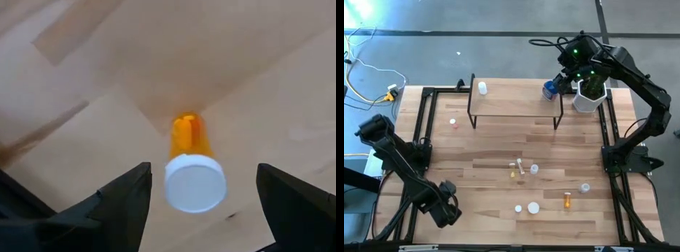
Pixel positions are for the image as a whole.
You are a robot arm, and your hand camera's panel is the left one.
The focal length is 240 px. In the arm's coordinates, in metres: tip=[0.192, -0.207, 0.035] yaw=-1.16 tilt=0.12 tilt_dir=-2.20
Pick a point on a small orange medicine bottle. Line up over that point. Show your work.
Small orange medicine bottle: pixel (191, 158)
Spot straight below the gripper: (208, 174)
Gap right in the image ≈ -0.008 m
Gap up in the image ≈ 0.010 m
Image right, in the arm's axes = (cos(yaw), sin(yaw)) = (cos(-1.16), sin(-1.16)) = (0.399, -0.917)
Image up, in the arm's axes = (-sin(yaw), cos(yaw)) = (0.917, 0.399)
Move = gap right × image right + gap up × image up = -0.008 × (0.399, -0.917) + 0.010 × (0.917, 0.399) = (0.006, 0.011) m
Goal = tip + move = (0.192, -0.207) + (0.006, 0.011) = (0.198, -0.196) m
Distance to move = √(0.006² + 0.011²) = 0.013 m
Lined up already (within 0.02 m)? 0.013 < 0.02, so yes
